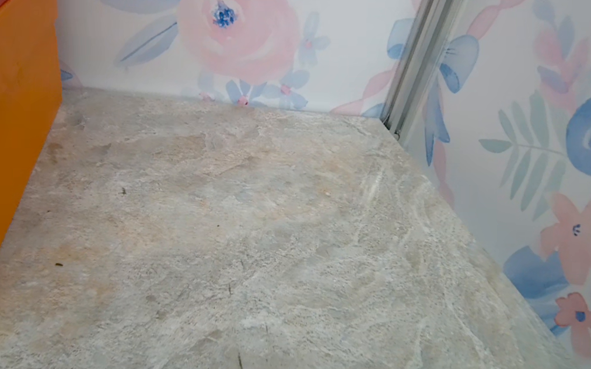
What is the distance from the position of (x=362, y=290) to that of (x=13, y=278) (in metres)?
0.224

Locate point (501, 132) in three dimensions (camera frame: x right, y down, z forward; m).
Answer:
(0.211, -0.050, 0.409)

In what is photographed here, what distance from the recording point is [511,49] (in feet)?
1.311

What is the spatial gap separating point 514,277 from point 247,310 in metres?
0.281

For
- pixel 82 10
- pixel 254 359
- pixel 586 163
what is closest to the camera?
pixel 254 359

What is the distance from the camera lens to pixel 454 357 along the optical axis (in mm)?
260

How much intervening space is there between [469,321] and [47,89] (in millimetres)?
383

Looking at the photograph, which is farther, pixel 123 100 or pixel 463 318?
pixel 123 100

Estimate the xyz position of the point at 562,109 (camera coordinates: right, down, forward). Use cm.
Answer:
(23.5, -6.1, 35.2)

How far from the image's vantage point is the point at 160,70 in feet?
1.513

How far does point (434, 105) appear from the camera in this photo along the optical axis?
0.498 meters

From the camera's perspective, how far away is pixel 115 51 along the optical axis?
43.8 centimetres

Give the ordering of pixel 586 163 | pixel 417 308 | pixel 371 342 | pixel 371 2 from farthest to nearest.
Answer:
pixel 371 2, pixel 586 163, pixel 417 308, pixel 371 342

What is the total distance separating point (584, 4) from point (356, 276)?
287mm

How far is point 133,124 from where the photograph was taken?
38.6 cm

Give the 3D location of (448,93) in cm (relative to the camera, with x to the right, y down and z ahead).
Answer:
(18.3, -10.2, 47.5)

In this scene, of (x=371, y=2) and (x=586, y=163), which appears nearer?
(x=586, y=163)

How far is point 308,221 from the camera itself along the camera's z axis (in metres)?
0.334

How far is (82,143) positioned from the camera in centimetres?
34.4

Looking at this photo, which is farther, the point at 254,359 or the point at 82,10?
the point at 82,10

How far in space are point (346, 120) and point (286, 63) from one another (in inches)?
4.02

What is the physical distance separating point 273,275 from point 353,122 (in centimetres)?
27.9

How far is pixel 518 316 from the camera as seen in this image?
30.4 centimetres
